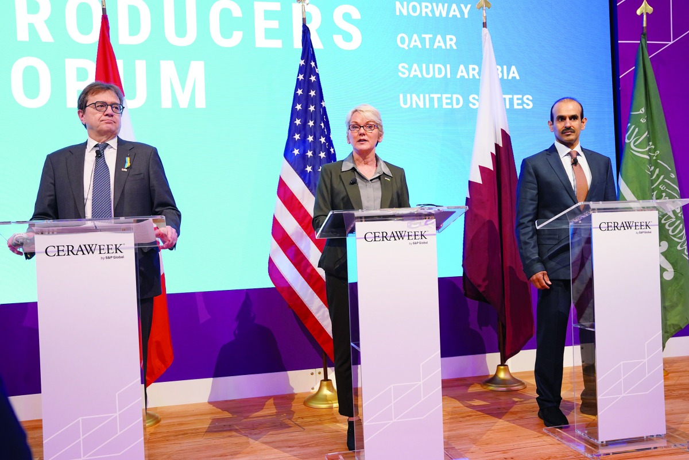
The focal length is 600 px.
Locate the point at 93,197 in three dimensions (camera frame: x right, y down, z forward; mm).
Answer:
(-1166, -149, 2770)

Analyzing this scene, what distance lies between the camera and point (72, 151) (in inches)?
112

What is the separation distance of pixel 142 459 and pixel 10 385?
2.19m

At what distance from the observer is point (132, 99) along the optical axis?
4074 mm

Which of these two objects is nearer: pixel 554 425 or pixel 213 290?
pixel 554 425

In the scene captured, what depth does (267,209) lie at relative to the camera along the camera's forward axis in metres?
4.26

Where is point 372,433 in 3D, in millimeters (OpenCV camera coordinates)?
(113, 826, 2418)

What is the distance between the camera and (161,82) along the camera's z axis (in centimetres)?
412

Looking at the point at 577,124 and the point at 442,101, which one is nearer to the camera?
the point at 577,124

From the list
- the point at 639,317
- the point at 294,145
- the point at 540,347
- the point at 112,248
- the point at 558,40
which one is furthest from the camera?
the point at 558,40

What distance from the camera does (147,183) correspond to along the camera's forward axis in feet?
9.43

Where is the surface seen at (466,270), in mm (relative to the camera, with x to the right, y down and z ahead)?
(864, 285, 4227)

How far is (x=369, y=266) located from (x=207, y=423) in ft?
5.99

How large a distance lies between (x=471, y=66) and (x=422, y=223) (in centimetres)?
253

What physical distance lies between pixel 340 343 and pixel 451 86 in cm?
245

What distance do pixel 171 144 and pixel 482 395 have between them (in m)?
2.73

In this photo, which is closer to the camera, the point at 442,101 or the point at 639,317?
the point at 639,317

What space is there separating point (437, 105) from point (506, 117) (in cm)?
52

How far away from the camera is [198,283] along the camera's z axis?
4.14 meters

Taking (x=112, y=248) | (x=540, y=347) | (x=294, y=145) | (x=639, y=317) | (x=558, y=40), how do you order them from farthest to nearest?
(x=558, y=40) > (x=294, y=145) > (x=540, y=347) > (x=639, y=317) > (x=112, y=248)

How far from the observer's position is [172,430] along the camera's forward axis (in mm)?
3490

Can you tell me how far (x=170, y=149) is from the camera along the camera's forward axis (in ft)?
13.5

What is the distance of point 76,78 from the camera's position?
13.2 feet
